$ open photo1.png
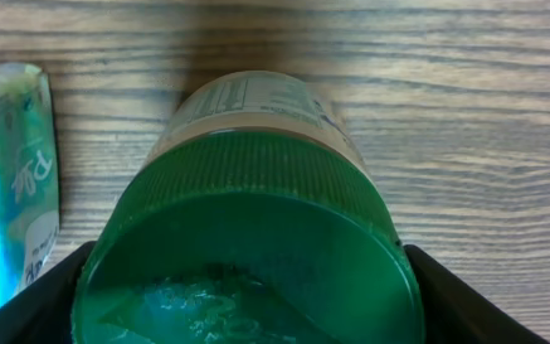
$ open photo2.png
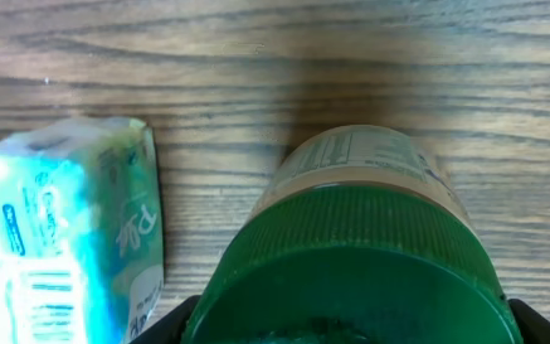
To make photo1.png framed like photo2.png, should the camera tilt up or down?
up

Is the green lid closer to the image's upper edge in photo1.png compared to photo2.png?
yes

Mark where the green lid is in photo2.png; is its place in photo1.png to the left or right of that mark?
left

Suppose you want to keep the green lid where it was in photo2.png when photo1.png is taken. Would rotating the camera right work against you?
yes

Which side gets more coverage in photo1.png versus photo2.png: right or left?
right

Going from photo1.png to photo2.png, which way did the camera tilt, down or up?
up

